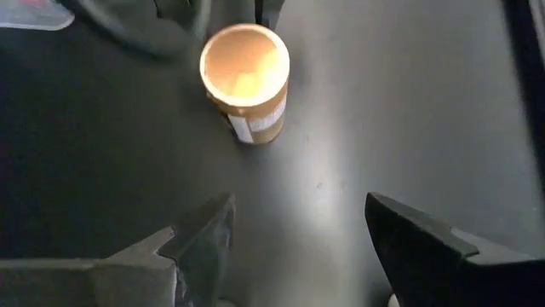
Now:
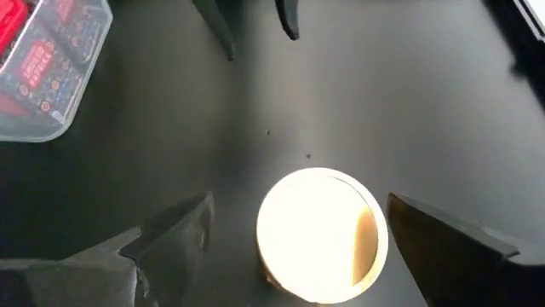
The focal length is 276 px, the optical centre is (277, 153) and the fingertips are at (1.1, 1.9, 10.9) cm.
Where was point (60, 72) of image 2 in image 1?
out of view
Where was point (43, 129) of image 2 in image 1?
[54, 19]
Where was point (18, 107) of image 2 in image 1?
out of view
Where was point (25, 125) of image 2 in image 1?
[38, 16]
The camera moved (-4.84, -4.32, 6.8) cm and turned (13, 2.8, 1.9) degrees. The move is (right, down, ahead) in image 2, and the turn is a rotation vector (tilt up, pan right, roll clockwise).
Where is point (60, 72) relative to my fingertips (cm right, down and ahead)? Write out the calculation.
In image 1: out of view, so can't triangulate
Depth ~ 24.6 cm
Right of the camera ~ -19.6 cm
Down from the camera ~ -7.4 cm
Offset = (right, down, depth) - fingertips = (-19.6, -7.4, 24.6) - (1.1, 1.9, 10.9) = (-20.7, -9.3, 13.7) cm
Between the fingers? no
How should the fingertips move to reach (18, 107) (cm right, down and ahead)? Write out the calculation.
In image 1: out of view, so can't triangulate
Depth ~ 21.6 cm
Right of the camera ~ -20.5 cm
Down from the camera ~ -3.7 cm
Offset = (right, down, depth) - fingertips = (-20.5, -3.7, 21.6) - (1.1, 1.9, 10.9) = (-21.6, -5.6, 10.7) cm
Between the fingers? no
